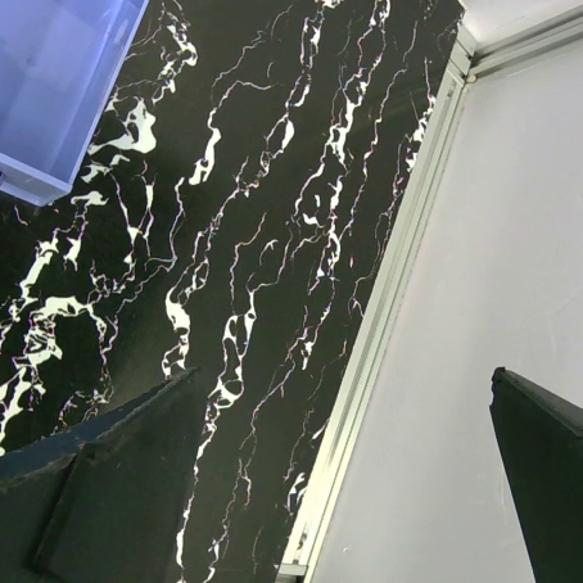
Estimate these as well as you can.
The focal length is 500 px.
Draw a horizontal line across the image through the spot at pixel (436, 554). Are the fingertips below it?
no

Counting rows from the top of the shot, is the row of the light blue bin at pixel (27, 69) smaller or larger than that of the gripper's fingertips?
smaller

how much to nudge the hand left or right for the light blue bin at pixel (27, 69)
20.6 cm to the left

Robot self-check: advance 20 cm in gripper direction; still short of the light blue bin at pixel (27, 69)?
yes

